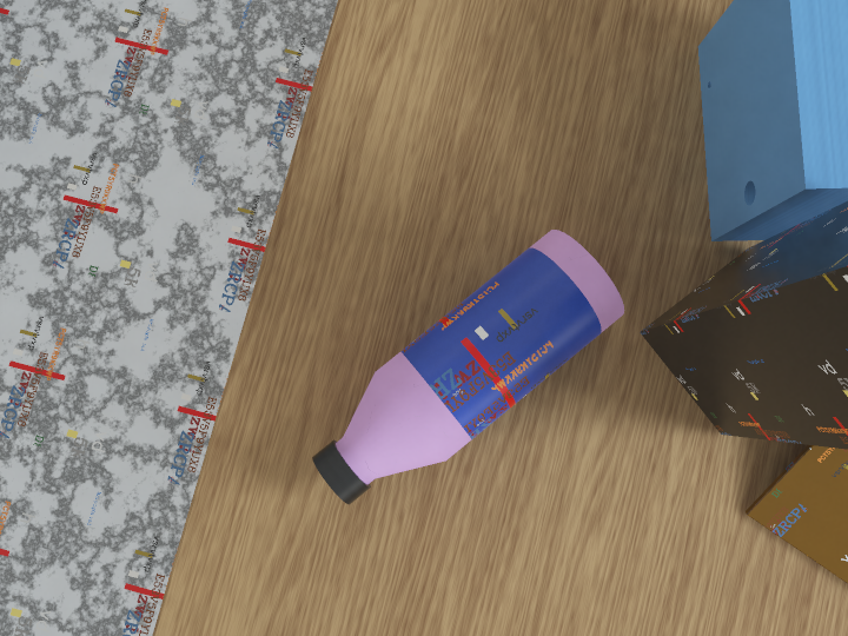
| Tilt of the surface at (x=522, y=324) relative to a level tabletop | 0° |
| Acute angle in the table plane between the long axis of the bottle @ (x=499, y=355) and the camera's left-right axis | 39° |
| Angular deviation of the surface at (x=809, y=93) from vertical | 90° |
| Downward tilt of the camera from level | 84° |
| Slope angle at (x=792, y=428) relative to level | 90° |
